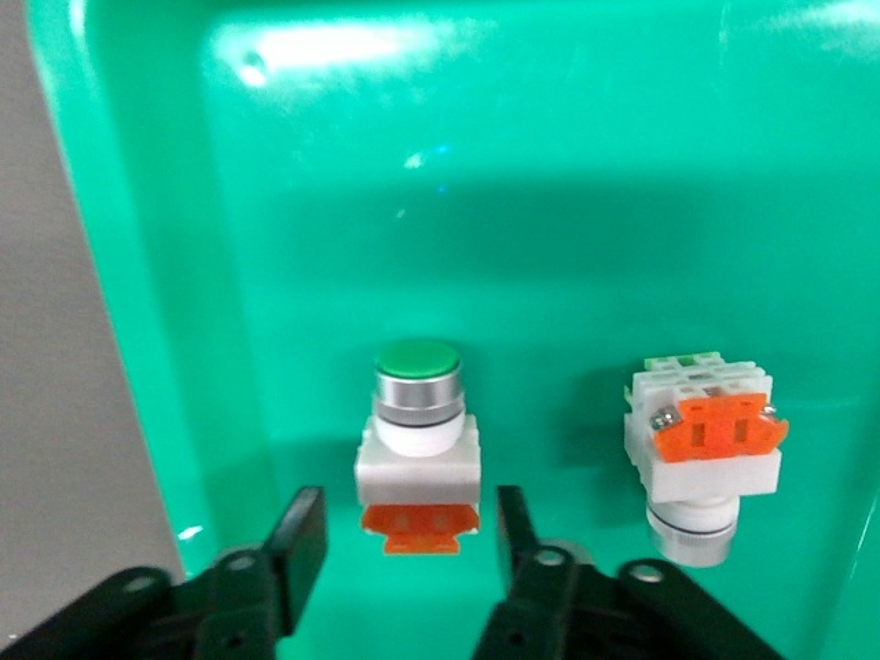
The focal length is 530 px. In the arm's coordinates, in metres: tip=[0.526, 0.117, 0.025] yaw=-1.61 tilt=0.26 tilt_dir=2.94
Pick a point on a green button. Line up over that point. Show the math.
Green button: pixel (417, 358)
Going straight down, the gripper lands at: (411, 529)
Error right in the picture: about 0.002 m
Error up in the picture: about 0.052 m
Picture right, in the arm's axes = (cos(yaw), sin(yaw)) = (cos(-1.61), sin(-1.61)) = (-0.039, -0.999)
Picture up, in the arm's axes = (-sin(yaw), cos(yaw)) = (0.999, -0.039)
Move = error right * picture right + error up * picture up = 0.002 * (-0.039, -0.999) + 0.052 * (0.999, -0.039) = (0.052, -0.004) m
Target = tip + move = (0.526, 0.117) + (0.052, -0.004) = (0.578, 0.113) m
Distance to move = sqrt(0.052^2 + (-0.004)^2) = 0.052 m
Lined up already (within 0.02 m)? 0.052 >= 0.02, so no
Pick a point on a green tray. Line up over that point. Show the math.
Green tray: pixel (572, 191)
Going straight down, the gripper lands at: (411, 529)
Error right in the picture: about 0.048 m
Error up in the picture: about 0.101 m
Picture right, in the arm's axes = (cos(yaw), sin(yaw)) = (cos(-1.61), sin(-1.61)) = (-0.039, -0.999)
Picture up, in the arm's axes = (-sin(yaw), cos(yaw)) = (0.999, -0.039)
Move = error right * picture right + error up * picture up = 0.048 * (-0.039, -0.999) + 0.101 * (0.999, -0.039) = (0.099, -0.052) m
Target = tip + move = (0.526, 0.117) + (0.099, -0.052) = (0.625, 0.065) m
Distance to move = sqrt(0.099^2 + (-0.052)^2) = 0.112 m
Lined up already (within 0.02 m)? 0.112 >= 0.02, so no
